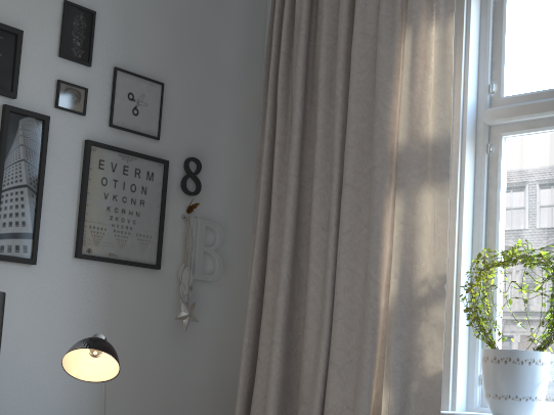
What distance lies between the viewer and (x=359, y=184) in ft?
10.2

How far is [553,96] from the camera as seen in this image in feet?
9.95

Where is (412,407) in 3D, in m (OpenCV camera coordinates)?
(0.43, 0.64, 2.84)

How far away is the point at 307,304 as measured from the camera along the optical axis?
10.3ft

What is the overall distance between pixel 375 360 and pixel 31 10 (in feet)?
5.33

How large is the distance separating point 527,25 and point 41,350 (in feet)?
6.57

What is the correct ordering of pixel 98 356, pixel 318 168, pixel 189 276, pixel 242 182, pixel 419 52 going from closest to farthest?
pixel 98 356, pixel 419 52, pixel 318 168, pixel 189 276, pixel 242 182

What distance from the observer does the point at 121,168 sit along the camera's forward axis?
130 inches

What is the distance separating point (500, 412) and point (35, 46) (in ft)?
6.35

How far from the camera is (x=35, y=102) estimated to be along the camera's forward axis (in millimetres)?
3090

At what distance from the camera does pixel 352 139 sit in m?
3.14

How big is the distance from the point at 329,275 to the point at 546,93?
0.96m

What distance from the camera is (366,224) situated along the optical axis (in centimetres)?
308

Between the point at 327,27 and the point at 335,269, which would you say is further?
the point at 327,27

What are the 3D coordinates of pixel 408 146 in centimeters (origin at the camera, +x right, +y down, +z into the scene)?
(43, -20, 298)

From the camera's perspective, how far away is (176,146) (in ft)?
11.6

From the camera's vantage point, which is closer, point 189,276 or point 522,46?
point 522,46

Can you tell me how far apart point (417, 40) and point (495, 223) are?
678 millimetres

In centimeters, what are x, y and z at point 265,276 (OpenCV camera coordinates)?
(-4, 25, 332)

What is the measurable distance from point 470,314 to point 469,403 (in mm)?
313

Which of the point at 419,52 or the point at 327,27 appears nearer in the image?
the point at 419,52

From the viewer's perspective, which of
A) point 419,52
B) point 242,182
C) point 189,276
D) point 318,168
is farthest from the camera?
point 242,182

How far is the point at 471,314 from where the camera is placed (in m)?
2.97
